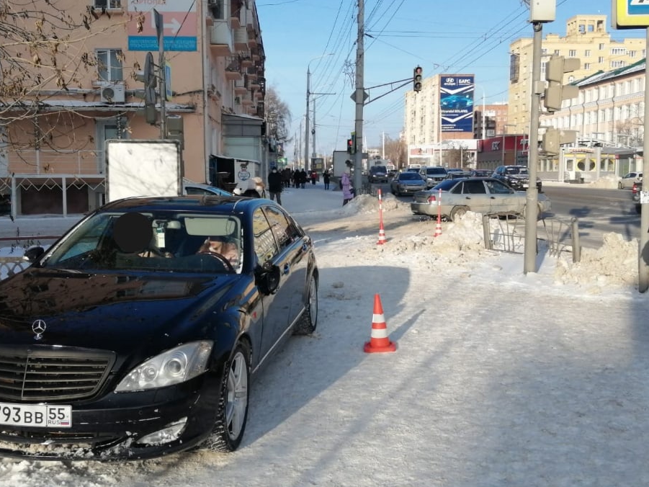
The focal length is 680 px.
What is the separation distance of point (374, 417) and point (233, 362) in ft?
4.05

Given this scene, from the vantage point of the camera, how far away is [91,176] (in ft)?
83.5

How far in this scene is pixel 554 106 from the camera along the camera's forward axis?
1027cm

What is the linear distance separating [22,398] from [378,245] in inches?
432

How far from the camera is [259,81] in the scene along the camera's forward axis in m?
66.7

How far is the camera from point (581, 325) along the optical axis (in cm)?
756

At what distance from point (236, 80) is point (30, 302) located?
143 ft

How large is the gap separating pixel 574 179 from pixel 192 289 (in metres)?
65.4

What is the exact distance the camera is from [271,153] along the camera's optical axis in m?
68.3

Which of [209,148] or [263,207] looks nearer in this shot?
[263,207]

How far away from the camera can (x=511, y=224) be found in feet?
63.1

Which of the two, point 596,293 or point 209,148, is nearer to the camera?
point 596,293

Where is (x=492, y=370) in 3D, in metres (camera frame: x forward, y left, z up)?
(5.95, -1.45, -1.10)

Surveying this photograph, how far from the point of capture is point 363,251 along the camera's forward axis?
13.5 meters

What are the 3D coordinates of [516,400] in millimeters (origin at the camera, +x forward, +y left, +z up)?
(5175, -1438, -1178)

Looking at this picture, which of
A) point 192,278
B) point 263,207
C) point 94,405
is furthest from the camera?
point 263,207

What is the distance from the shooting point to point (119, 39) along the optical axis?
26.1 metres

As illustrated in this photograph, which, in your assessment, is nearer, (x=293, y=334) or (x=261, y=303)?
(x=261, y=303)

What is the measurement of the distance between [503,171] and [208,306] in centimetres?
5301

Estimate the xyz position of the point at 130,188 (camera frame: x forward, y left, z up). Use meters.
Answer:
(12.26, 3.54, 1.00)

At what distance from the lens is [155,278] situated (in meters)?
4.73

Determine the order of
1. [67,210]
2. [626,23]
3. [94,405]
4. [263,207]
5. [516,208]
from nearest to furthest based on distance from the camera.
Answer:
[94,405] → [263,207] → [626,23] → [516,208] → [67,210]

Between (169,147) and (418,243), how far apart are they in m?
5.23
